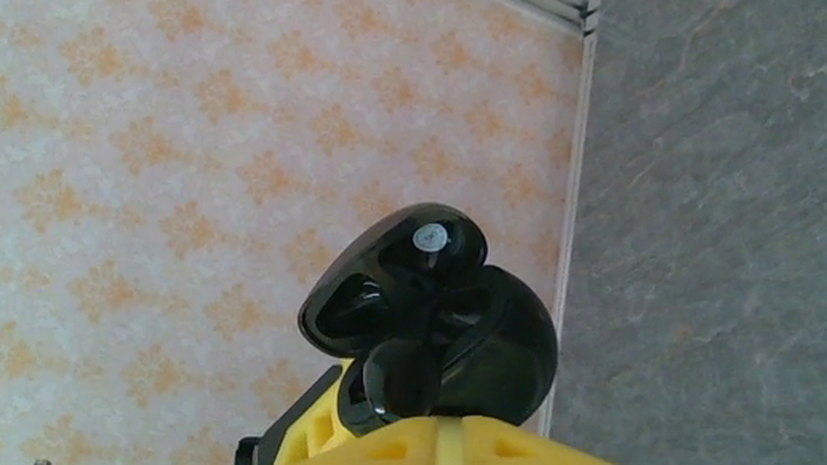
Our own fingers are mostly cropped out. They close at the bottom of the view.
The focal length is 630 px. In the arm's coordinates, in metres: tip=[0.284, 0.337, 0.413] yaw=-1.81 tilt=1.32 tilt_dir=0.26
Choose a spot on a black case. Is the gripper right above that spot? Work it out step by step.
Black case: at (474, 352)
Going straight down, the gripper lands: right of the image
Offset right in the image ≈ -0.010 m
Offset up in the image ≈ 0.019 m
Image right, in the arm's axes = (cos(yaw), sin(yaw)) = (cos(-1.81), sin(-1.81)) = (-0.237, -0.972)
Image up, in the arm's axes = (-sin(yaw), cos(yaw)) = (0.972, -0.237)
Move = offset right × image right + offset up × image up = -0.010 × (-0.237, -0.972) + 0.019 × (0.972, -0.237) = (0.021, 0.005) m
New position = tip + move = (0.284, 0.337) + (0.021, 0.005) = (0.305, 0.342) m
Length of the move = √(0.021² + 0.005²) = 0.022 m
Lined up (within 0.02 m)? 0.022 ≥ 0.02, so no
